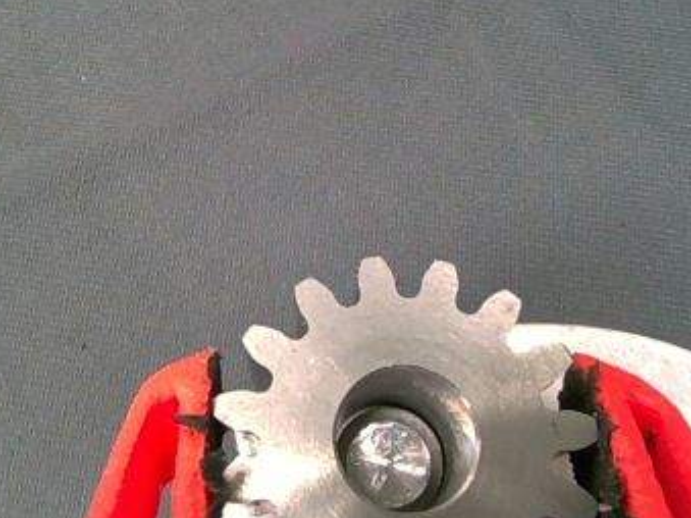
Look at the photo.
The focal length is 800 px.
the depth at the smaller gear located at [400, 492] (mm)? A rough figure will do.
85 millimetres
Let me know the depth of pixel [145, 327]. Measure in mm. A rough figure will do.
144 millimetres
Looking at this photo, would you say pixel [319, 298] is nearer to the camera than pixel [37, 343]? Answer yes or no.
yes
Give me the depth of pixel [170, 459]. Measure in mm. A rough figure will do.
81 millimetres
From the camera, how far is pixel [649, 31] (mm)? A rough figure will do.
160 millimetres
Tell me the distance between the camera and pixel [477, 168]. Measure in mm. A rough figure will do.
152 millimetres
Report the depth value at pixel [306, 64]. Measure in mm. A rough figure will do.
157 millimetres
